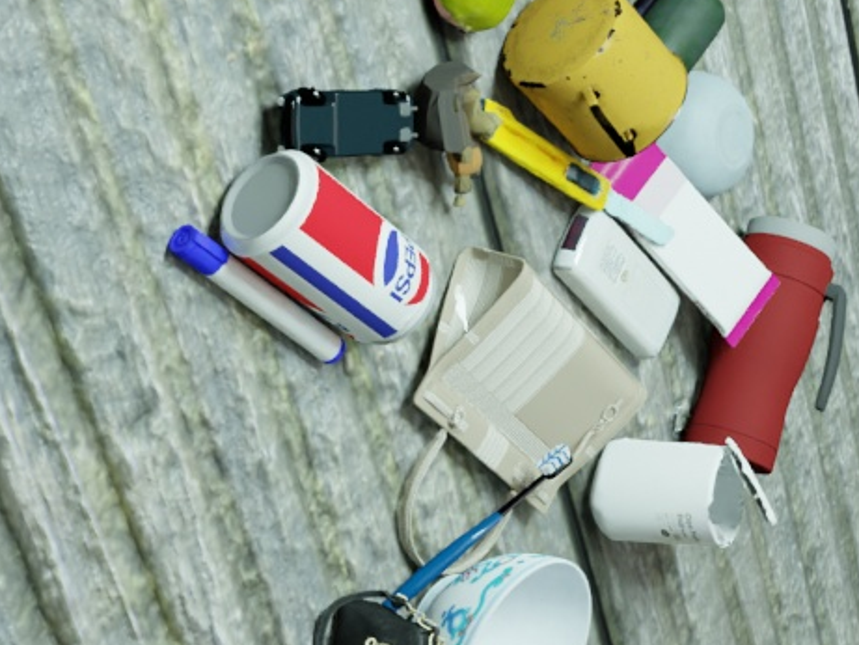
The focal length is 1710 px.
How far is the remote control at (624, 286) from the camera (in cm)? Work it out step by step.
Opposite edges: (567, 230), (669, 335)
Real size parallel to the image plane ≈ 11.1 cm
Size in pixels = √((669 − 567)² + (335 − 230)²) = 146 px
Depth = focal length × real size / size in pixels = 1710 × 11.1 / 146 = 130.0 cm
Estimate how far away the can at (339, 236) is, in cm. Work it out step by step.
Opposite edges: (233, 178), (424, 317)
Real size parallel to the image plane ≈ 14.2 cm
Size in pixels = √((424 − 233)² + (317 − 178)²) = 236 px
Depth = focal length × real size / size in pixels = 1710 × 14.2 / 236 = 102.9 cm
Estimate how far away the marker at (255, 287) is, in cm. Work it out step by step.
Opposite edges: (171, 233), (343, 356)
Real size parallel to the image plane ≈ 12.5 cm
Size in pixels = √((343 − 171)² + (356 − 233)²) = 211 px
Depth = focal length × real size / size in pixels = 1710 × 12.5 / 211 = 101.3 cm
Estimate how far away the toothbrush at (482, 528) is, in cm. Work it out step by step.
Opposite edges: (392, 606), (570, 448)
Real size parallel to the image plane ≈ 15.9 cm
Size in pixels = √((570 − 392)² + (606 − 448)²) = 238 px
Depth = focal length × real size / size in pixels = 1710 × 15.9 / 238 = 114.2 cm
